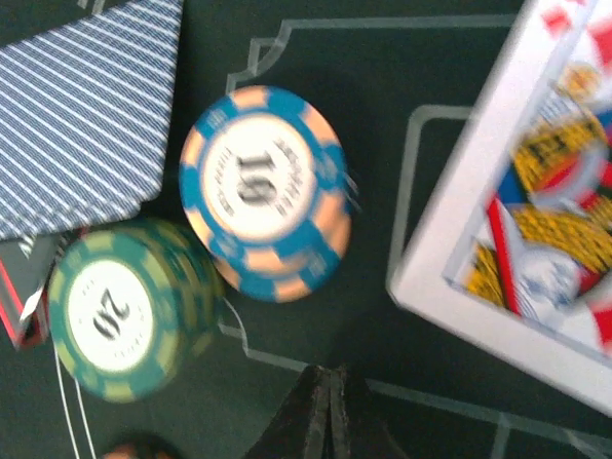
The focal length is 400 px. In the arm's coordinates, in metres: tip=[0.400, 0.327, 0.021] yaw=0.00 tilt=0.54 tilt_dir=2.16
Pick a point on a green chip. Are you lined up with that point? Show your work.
Green chip: at (115, 307)
Going straight down, the gripper lands at: (333, 388)
Error right in the image: about -0.048 m
Error up in the image: about 0.019 m
Image right, in the arm's axes = (cos(yaw), sin(yaw)) = (cos(0.00), sin(0.00)) = (1.000, 0.000)
Image up, in the arm's axes = (-sin(yaw), cos(yaw)) = (0.000, 1.000)
Move = error right * image right + error up * image up = -0.048 * (1.000, 0.000) + 0.019 * (0.000, 1.000) = (-0.048, 0.019) m
Target = tip + move = (0.400, 0.327) + (-0.048, 0.019) = (0.352, 0.346) m
Distance to move = sqrt((-0.048)^2 + 0.019^2) = 0.052 m
Lined up (within 0.02 m)? 0.052 >= 0.02, so no
